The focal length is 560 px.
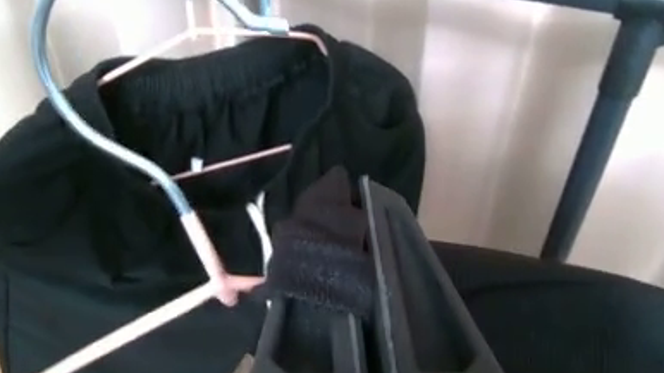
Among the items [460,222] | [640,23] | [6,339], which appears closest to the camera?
[640,23]

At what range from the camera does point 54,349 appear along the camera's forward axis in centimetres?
53.1

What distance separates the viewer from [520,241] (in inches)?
27.02

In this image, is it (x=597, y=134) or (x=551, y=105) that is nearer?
(x=597, y=134)

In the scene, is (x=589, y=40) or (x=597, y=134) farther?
(x=589, y=40)

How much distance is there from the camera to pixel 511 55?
0.564 m

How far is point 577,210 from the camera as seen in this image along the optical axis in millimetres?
416

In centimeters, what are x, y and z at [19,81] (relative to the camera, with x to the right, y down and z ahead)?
(-44.5, -14.9, 77.9)

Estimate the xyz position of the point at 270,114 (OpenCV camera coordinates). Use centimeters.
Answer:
(-6.2, -7.2, 56.3)

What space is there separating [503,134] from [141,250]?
1.328 ft

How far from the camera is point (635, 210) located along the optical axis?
23.69 inches

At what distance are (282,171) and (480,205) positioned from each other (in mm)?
284

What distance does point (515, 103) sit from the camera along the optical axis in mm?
599

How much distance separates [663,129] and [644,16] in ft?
0.800

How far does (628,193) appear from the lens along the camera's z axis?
0.591 meters

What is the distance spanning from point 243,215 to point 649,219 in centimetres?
43.1

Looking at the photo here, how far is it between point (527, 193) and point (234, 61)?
0.356 meters

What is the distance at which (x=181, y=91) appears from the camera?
0.544 metres

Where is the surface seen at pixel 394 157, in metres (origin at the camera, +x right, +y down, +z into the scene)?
(0.066, -0.030, 0.600)

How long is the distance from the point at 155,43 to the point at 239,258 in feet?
0.908

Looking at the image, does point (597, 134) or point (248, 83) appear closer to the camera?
point (597, 134)

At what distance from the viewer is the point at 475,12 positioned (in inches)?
21.55

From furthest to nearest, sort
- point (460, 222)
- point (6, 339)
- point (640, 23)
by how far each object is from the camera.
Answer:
point (460, 222), point (6, 339), point (640, 23)
